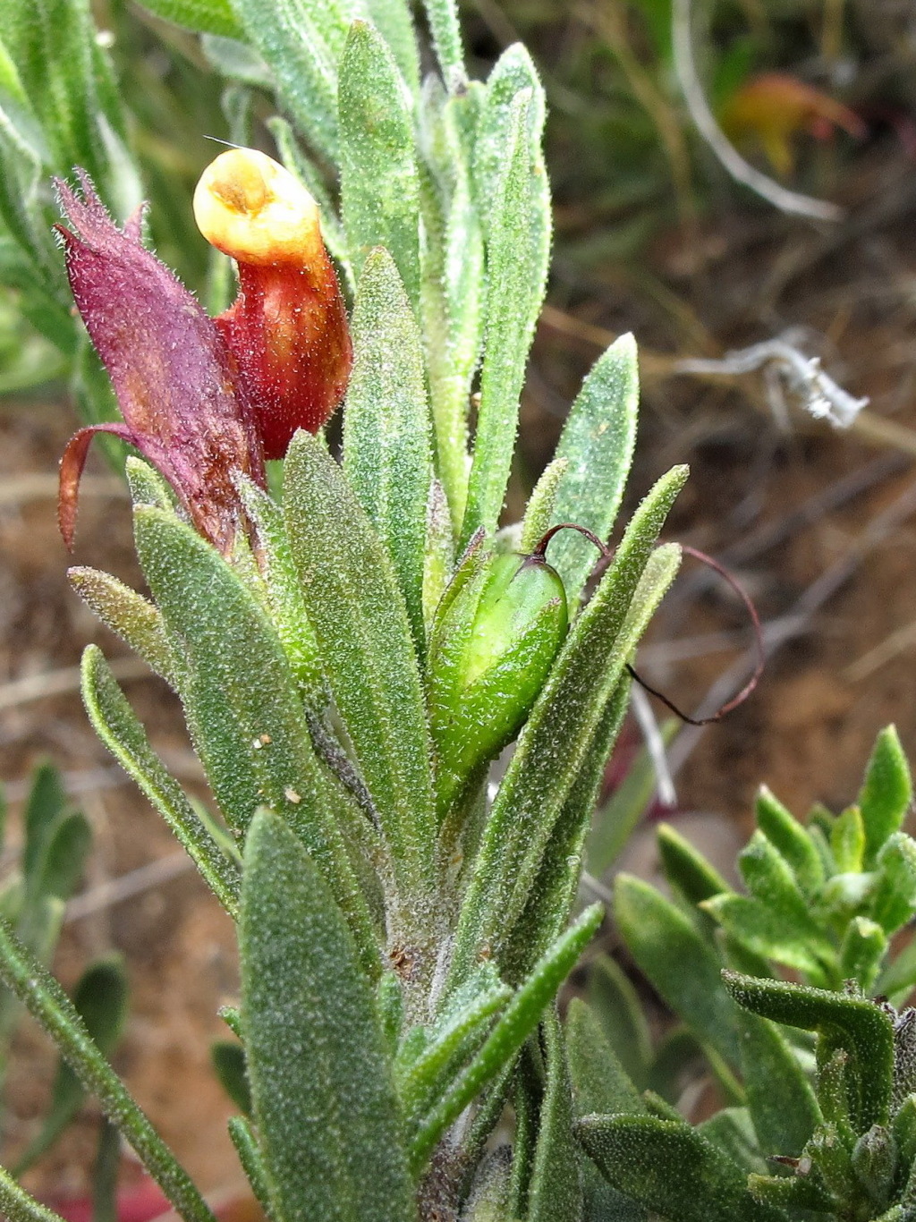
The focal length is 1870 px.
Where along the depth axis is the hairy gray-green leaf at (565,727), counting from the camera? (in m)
0.115 meters
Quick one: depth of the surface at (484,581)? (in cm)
11.7 centimeters
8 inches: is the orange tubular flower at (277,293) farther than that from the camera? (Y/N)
N
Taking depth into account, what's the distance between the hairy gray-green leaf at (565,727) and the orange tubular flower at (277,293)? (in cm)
3.3 centimeters
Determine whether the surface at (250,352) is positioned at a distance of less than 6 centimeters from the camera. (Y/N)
N
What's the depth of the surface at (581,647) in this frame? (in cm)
11.1 centimeters
